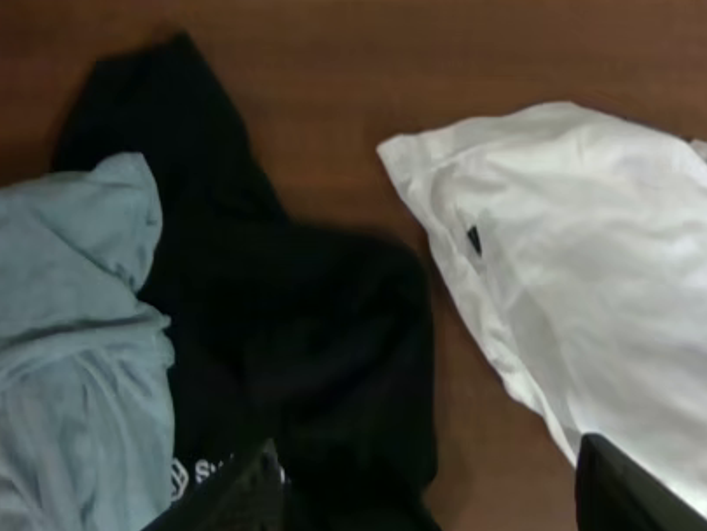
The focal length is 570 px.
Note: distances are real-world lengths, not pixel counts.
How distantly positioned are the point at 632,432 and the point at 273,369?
0.21 m

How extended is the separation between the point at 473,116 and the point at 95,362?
0.824ft

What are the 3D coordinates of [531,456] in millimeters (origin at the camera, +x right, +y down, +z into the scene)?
(105, 112, 321)

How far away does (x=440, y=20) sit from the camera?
13.75 inches

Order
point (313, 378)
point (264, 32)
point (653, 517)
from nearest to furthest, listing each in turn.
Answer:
1. point (653, 517)
2. point (313, 378)
3. point (264, 32)

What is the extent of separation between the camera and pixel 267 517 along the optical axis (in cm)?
9.0

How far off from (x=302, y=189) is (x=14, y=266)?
0.15 m

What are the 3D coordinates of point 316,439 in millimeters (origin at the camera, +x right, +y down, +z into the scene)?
(-18, 91, 302)

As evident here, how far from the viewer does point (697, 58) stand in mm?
336

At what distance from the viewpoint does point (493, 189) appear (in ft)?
1.07

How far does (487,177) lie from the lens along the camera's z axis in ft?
1.07

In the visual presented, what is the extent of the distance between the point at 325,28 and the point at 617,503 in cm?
33.8

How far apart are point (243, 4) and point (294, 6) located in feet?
0.10

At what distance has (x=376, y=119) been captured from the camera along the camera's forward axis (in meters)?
0.35

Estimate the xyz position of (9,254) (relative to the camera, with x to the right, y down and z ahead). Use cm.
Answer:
(-17.2, -0.6, 31.1)

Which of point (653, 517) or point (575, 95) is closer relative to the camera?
point (653, 517)

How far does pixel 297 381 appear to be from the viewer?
297mm

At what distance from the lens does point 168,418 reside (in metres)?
0.32

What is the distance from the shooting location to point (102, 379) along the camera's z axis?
0.31 metres

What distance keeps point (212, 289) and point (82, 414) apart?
0.09m

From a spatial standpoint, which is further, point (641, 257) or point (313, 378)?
point (641, 257)

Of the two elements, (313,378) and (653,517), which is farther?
(313,378)

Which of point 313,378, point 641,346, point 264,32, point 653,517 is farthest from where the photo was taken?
point 264,32
